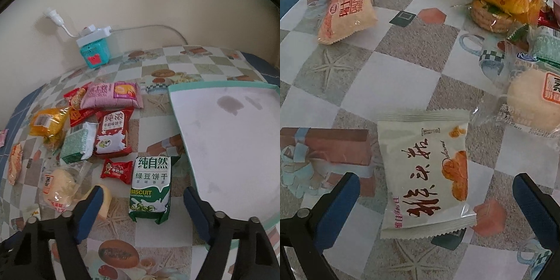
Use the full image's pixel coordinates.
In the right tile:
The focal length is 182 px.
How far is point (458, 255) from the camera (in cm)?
10.7
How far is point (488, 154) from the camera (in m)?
0.134
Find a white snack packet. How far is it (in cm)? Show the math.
Pixel: (427, 173)
Opposite edges: (385, 176), (468, 172)
Span in pixels = √((468 − 385)² + (176 − 172)²) = 83 px
Real span ≈ 5.1 cm
Distance = focal length × real span ÷ span in pixels = 182 × 5.1 ÷ 83 = 11.2 cm
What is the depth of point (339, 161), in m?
0.120
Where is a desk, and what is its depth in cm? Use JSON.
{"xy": [403, 73], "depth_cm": 14.6}
